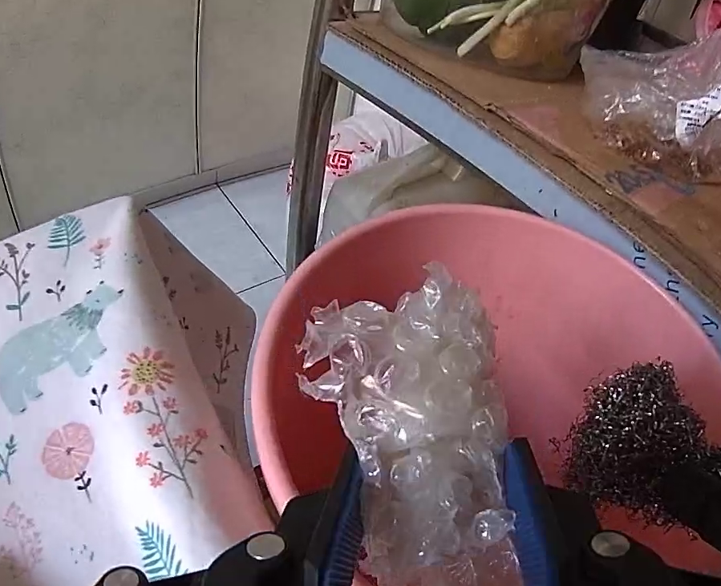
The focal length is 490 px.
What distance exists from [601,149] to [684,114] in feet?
0.21

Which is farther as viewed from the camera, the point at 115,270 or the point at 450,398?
the point at 115,270

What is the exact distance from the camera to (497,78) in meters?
0.34

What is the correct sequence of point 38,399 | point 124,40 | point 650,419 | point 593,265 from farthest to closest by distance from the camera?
point 124,40 > point 593,265 > point 38,399 > point 650,419

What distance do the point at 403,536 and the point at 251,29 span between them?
92.8cm

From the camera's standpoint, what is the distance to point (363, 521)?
11.2 cm

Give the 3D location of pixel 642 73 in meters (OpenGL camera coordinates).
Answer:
(0.164, 0.139, -0.244)

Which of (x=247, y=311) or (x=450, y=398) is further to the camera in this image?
(x=247, y=311)

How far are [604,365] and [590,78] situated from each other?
191 mm

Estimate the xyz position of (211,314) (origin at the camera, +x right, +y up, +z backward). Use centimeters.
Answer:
(-9.0, -1.2, -29.0)

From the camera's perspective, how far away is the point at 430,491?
0.358 feet

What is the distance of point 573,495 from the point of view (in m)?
0.09

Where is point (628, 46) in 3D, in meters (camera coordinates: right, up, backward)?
(0.274, 0.275, -0.429)

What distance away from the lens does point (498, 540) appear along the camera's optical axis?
106 mm

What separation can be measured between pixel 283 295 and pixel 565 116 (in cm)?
24.5

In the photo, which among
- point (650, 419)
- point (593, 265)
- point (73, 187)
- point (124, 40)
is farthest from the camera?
point (73, 187)

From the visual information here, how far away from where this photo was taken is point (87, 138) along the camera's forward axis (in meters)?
0.77

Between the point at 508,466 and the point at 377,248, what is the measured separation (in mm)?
143

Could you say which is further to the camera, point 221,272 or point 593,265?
point 221,272

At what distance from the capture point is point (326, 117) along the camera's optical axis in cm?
49.9

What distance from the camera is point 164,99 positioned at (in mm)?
820

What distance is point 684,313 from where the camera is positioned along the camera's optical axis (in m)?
0.22
